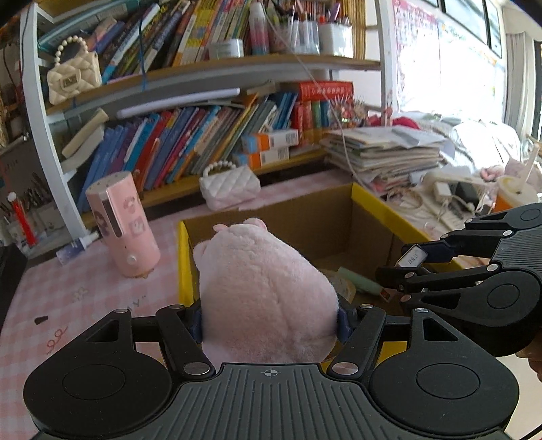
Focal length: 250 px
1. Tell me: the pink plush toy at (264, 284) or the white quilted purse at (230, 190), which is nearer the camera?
Closer: the pink plush toy
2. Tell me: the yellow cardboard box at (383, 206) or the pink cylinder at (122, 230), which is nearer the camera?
Closer: the yellow cardboard box
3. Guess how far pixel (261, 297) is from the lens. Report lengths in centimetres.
Around 10.7 cm.
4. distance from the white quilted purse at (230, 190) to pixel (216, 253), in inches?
16.9 in or so.
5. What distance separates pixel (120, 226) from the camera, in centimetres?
Roughly 33.1 cm.
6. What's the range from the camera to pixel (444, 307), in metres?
The camera is 0.107 m from pixel (444, 307).
